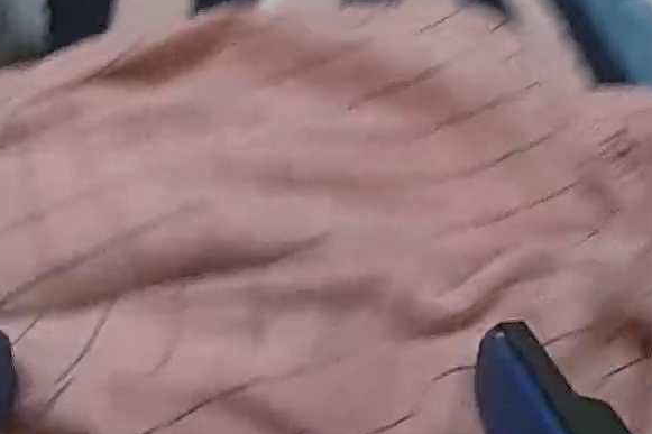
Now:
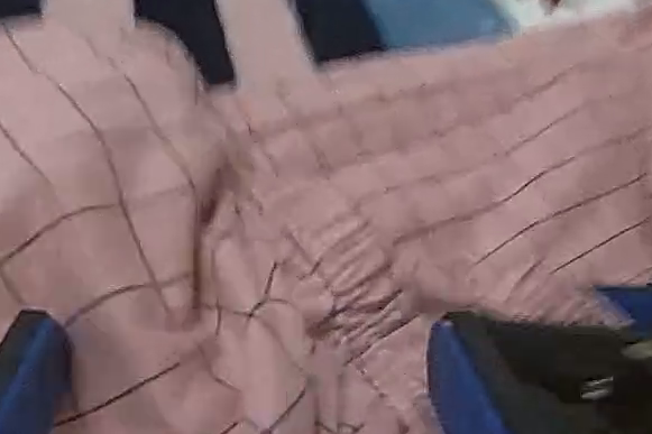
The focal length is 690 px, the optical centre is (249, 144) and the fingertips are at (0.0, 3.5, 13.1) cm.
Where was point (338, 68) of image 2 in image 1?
[610, 90]
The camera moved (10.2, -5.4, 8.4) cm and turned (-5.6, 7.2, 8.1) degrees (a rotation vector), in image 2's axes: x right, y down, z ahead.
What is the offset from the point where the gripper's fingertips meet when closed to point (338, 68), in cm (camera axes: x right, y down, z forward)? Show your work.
Match in image 1: (610, 90)
Lens distortion: too large to triangulate
Depth ~ 24.2 cm
Right of the camera = (x - centre x) * depth / focal length = (338 - 249) * 24.2 / 690 = 3.1 cm
Down from the camera = (y - centre y) * depth / focal length = (68 - 144) * 24.2 / 690 = -2.7 cm
From the fingertips = (right, down, depth) - fingertips = (3.1, -2.7, 24.2) - (0.0, 3.5, 13.1) = (3.1, -6.2, 11.1) cm
Between the fingers? no
